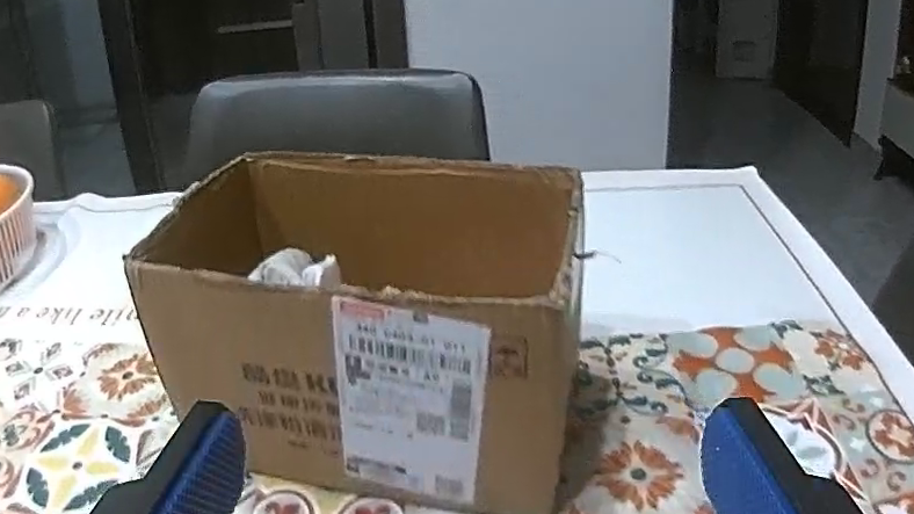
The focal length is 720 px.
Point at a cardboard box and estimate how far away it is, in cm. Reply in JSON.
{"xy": [425, 379], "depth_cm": 33.3}
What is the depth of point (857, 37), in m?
2.61
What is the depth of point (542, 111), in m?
1.62
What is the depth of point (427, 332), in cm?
31.9
